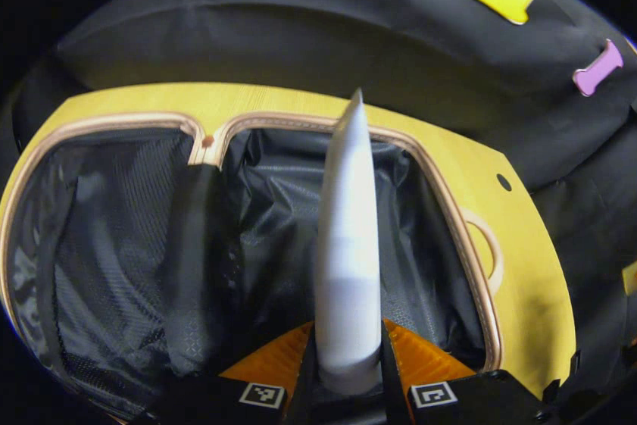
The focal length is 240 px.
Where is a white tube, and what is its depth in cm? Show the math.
Pixel: (345, 265)
Opposite edges: (316, 241), (378, 241)
Span in pixels = 378 - 316 = 62 px
Real span ≈ 3.0 cm
Depth = focal length × real span / span in pixels = 240 × 3.0 / 62 = 11.6 cm
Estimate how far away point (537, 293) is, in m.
0.34
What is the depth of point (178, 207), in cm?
12.2
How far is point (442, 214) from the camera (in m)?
0.23
